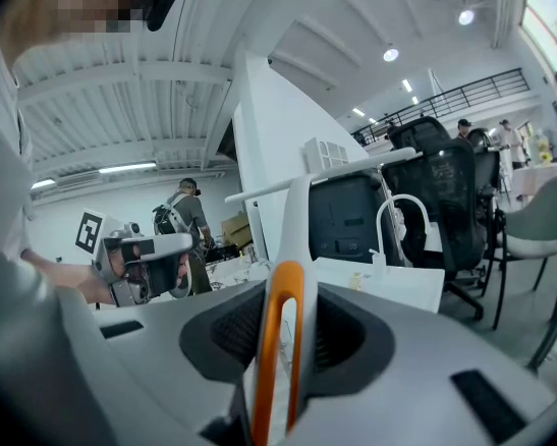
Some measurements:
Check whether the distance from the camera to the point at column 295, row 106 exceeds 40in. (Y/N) Y
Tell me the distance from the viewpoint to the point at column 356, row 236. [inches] 34.1in
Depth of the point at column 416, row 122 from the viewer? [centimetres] 45.1cm
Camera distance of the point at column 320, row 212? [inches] 40.8in
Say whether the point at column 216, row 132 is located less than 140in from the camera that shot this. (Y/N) Y
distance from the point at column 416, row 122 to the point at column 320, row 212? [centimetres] 76.7cm
